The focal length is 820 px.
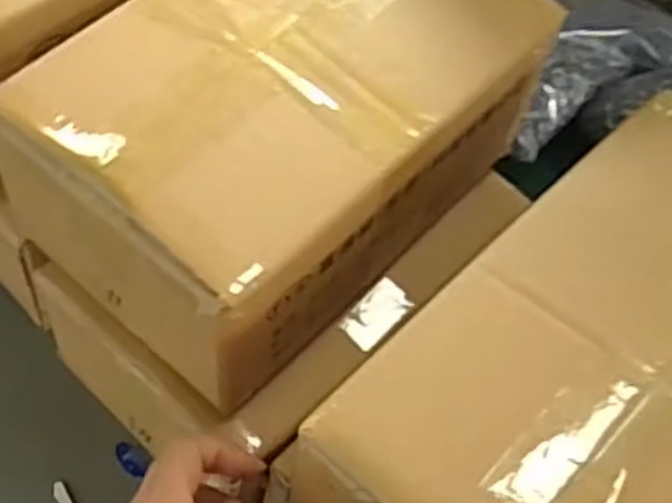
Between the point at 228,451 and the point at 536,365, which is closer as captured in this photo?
the point at 536,365

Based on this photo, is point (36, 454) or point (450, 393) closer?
point (450, 393)

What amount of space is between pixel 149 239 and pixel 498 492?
0.573 ft

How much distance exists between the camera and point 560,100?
0.694 m

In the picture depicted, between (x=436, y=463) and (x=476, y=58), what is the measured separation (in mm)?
215

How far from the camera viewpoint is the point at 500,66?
43.5 cm

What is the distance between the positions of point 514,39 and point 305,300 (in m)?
0.170

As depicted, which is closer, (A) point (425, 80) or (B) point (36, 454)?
(A) point (425, 80)

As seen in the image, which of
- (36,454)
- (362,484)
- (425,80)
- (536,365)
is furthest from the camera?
(36,454)

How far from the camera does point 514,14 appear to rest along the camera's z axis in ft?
1.487

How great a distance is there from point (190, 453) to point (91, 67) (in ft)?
0.633

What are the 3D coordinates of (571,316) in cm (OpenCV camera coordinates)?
(9.6, 2.8, 35.4)

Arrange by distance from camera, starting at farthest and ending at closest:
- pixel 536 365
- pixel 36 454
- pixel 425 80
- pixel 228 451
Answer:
pixel 36 454 → pixel 425 80 → pixel 228 451 → pixel 536 365

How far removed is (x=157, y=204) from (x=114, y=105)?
2.37 inches

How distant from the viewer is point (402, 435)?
0.319m

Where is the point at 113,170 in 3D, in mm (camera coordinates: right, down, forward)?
(-98, -36, 358)

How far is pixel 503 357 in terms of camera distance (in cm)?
34.0

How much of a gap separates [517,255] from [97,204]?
0.185 metres

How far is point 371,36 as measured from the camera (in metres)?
0.434

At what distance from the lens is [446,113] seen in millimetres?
410

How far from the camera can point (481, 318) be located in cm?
35.0

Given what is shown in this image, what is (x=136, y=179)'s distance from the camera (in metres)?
0.359

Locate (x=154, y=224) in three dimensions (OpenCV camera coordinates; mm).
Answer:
(-79, -12, 355)
